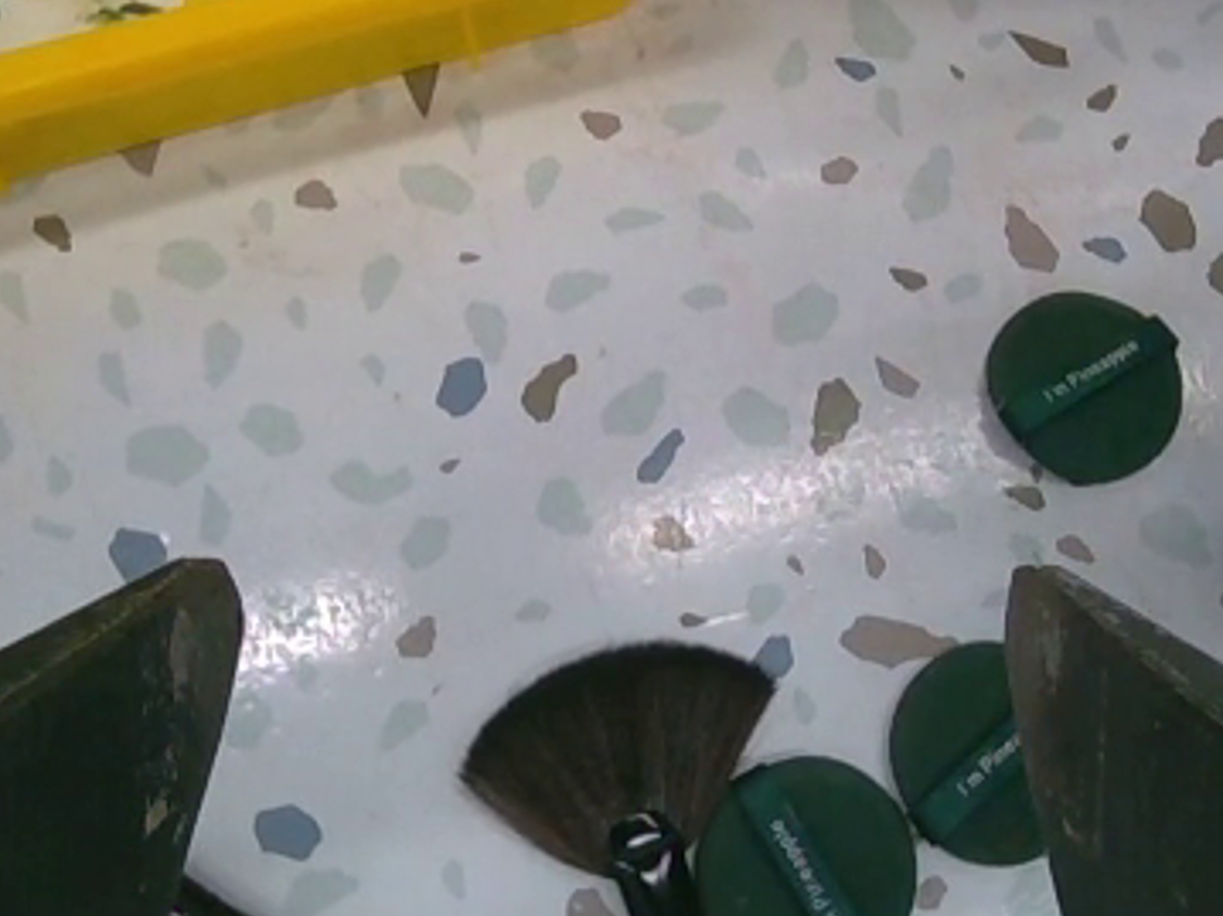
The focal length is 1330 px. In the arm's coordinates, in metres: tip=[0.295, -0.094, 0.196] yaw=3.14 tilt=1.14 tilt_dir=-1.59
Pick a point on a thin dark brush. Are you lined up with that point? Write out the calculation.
Thin dark brush: at (621, 733)
Spot straight below the gripper: (618, 687)
Gap right in the picture ≈ 0.001 m
Gap up in the picture ≈ -0.010 m
Picture right, in the arm's axes = (cos(yaw), sin(yaw)) = (cos(3.14), sin(3.14)) = (-1.000, 0.002)
Picture up, in the arm's axes = (-sin(yaw), cos(yaw)) = (-0.002, -1.000)
Move = gap right × picture right + gap up × picture up = 0.001 × (-1.000, 0.002) + (-0.010) × (-0.002, -1.000) = (-0.001, 0.010) m
Goal = tip + move = (0.295, -0.094) + (-0.001, 0.010) = (0.294, -0.084) m
Length of the move = √((-0.001)² + 0.010²) = 0.010 m
Lined up (within 0.02 m)? 0.010 < 0.02, so yes
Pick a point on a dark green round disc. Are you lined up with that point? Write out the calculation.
Dark green round disc: at (955, 709)
Spot straight below the gripper: (618, 687)
Gap right in the picture ≈ 0.082 m
Gap up in the picture ≈ -0.005 m
Picture right, in the arm's axes = (cos(yaw), sin(yaw)) = (cos(3.14), sin(3.14)) = (-1.000, 0.002)
Picture up, in the arm's axes = (-sin(yaw), cos(yaw)) = (-0.002, -1.000)
Move = gap right × picture right + gap up × picture up = 0.082 × (-1.000, 0.002) + (-0.005) × (-0.002, -1.000) = (-0.082, 0.005) m
Goal = tip + move = (0.295, -0.094) + (-0.082, 0.005) = (0.213, -0.089) m
Length of the move = √((-0.082)² + 0.005²) = 0.082 m
Lined up (within 0.02 m)? 0.082 ≥ 0.02, so no
